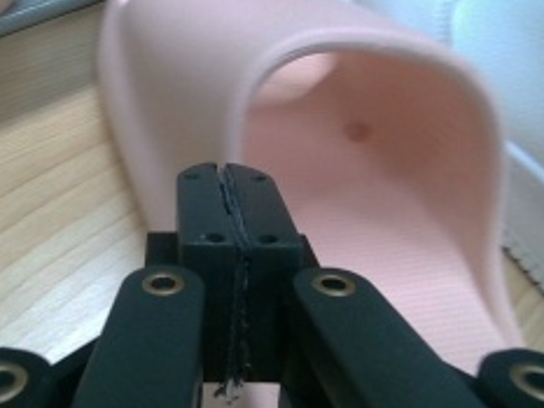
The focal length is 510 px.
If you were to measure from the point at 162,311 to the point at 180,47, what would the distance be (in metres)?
0.09

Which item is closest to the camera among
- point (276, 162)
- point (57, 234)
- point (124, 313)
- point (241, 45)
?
point (124, 313)

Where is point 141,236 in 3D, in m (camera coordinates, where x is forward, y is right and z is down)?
(0.166, -0.044, 0.011)

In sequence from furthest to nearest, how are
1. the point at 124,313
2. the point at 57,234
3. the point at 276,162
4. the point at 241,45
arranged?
the point at 276,162 > the point at 57,234 > the point at 241,45 > the point at 124,313

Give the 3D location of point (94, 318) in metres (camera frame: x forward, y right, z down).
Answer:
(0.146, -0.053, 0.035)

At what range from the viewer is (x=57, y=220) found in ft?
0.52

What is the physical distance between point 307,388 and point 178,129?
0.266 ft

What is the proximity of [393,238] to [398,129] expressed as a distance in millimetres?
41

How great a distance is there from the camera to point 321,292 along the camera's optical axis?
0.254 feet

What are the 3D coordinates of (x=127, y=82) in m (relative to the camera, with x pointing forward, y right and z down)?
(0.167, -0.049, -0.041)

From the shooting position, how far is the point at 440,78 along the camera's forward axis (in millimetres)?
138

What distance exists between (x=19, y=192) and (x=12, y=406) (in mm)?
125

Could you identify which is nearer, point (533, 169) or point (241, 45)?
point (241, 45)

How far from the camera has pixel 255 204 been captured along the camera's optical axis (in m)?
0.10

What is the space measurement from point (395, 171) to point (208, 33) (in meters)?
0.09

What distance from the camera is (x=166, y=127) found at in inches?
5.69

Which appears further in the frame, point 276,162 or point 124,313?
point 276,162

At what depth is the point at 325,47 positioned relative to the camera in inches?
4.50

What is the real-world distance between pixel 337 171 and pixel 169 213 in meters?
0.07

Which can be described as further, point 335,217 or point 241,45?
point 335,217

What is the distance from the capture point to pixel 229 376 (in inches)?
3.35

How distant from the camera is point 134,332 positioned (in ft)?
0.21

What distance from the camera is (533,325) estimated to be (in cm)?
19.5
